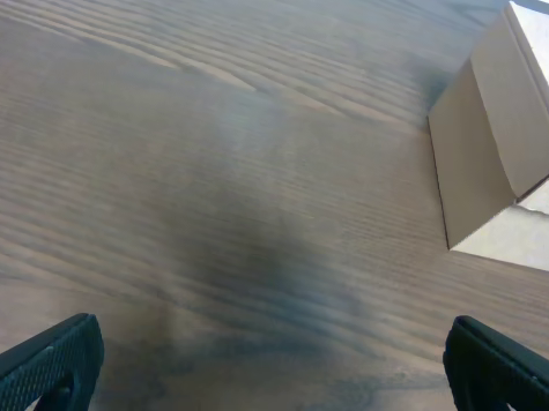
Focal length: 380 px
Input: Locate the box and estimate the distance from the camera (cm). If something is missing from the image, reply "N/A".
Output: (498, 147), 21.3 cm
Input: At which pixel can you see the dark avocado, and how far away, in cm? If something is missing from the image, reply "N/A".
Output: N/A
